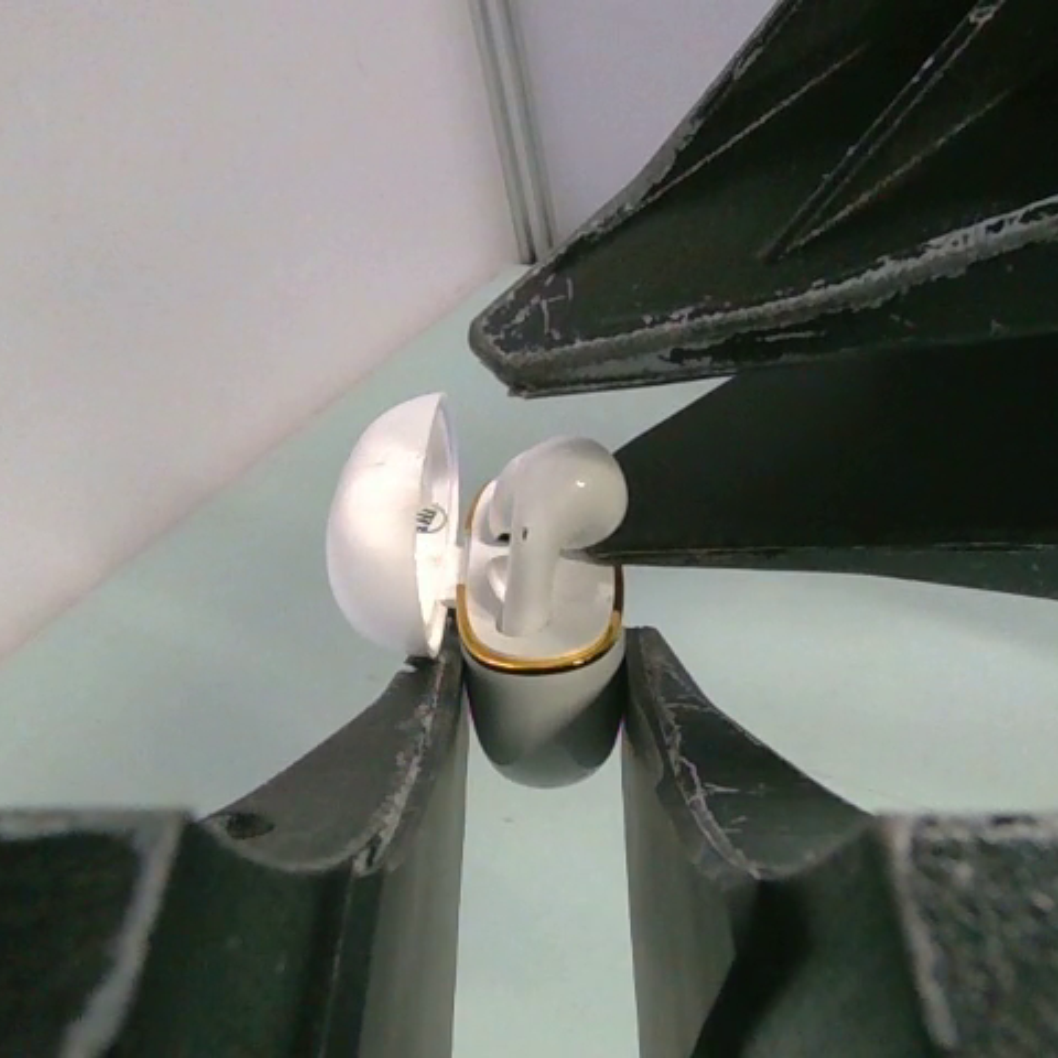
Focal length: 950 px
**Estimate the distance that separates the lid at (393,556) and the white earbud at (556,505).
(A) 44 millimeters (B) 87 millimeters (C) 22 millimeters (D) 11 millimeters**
(C)

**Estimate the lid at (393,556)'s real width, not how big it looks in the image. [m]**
0.018 meters

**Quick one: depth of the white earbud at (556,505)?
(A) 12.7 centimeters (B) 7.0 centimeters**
(A)

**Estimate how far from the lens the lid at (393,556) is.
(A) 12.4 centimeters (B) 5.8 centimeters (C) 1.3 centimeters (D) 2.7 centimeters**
(A)

